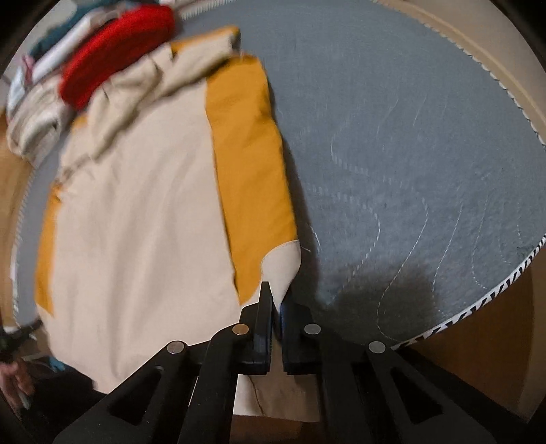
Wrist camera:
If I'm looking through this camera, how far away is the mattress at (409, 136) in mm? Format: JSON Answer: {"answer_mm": 180}
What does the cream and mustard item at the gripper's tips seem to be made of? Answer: Fabric
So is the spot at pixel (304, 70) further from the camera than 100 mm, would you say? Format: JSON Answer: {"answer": true}
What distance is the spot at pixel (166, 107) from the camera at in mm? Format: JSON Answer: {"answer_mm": 276}
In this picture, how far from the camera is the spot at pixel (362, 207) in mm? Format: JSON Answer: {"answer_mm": 173}
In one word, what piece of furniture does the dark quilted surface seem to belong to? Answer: Bed
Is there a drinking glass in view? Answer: No, there isn't one.
